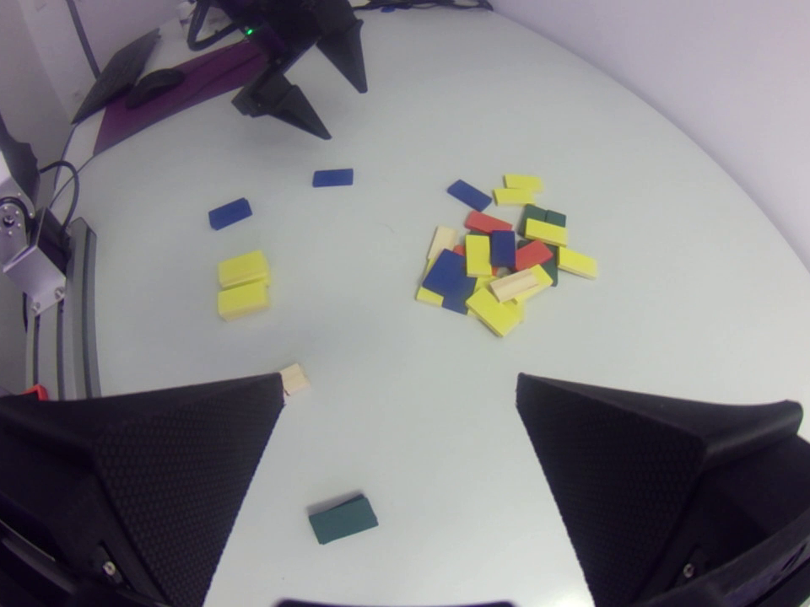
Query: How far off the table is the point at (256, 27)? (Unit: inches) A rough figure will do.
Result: roughly 7 inches
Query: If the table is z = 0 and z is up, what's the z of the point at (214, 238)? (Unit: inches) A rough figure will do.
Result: roughly 0 inches
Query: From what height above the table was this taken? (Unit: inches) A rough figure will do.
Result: roughly 11 inches
